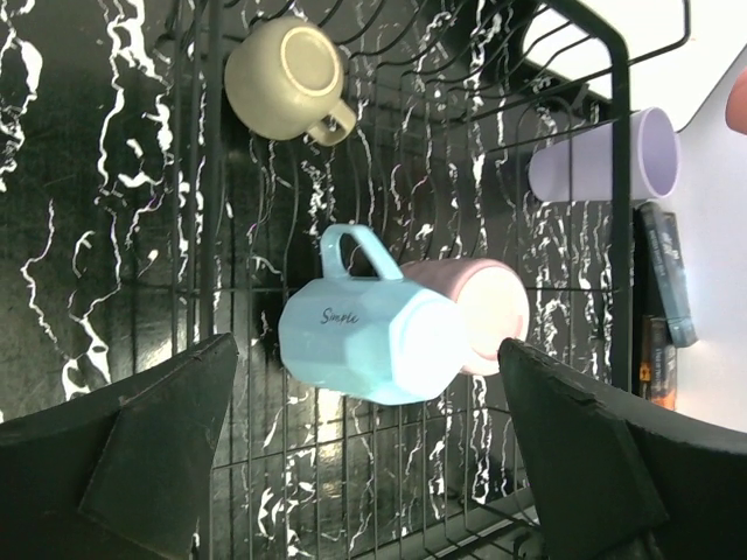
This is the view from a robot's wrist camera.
Relative to the gripper's fingertips, the closer of the light blue cup at (382,338) and the mug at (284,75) is the light blue cup.
Carrying the coral pink cup at (488,292) to the mug means a horizontal move to the left in the frame.
Vertical direction in the photo, the coral pink cup at (488,292) to the mug: up.
